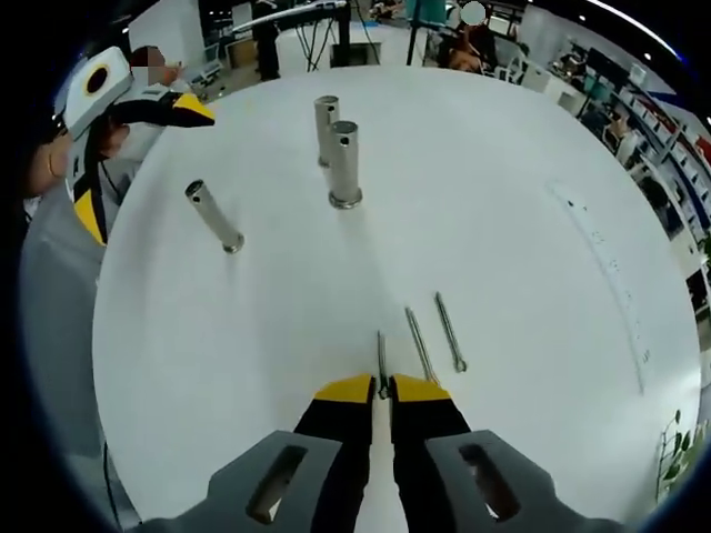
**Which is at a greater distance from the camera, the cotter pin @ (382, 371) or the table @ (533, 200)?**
The table lies farther out.

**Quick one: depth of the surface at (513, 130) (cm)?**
27.0 cm, roughly.

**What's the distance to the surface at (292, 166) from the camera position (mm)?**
199 mm or so.

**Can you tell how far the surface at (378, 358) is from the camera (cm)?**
It's roughly 12.9 cm from the lens.

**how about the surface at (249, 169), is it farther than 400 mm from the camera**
no

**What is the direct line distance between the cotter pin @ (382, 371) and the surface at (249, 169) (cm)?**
Estimated: 21.8 cm.

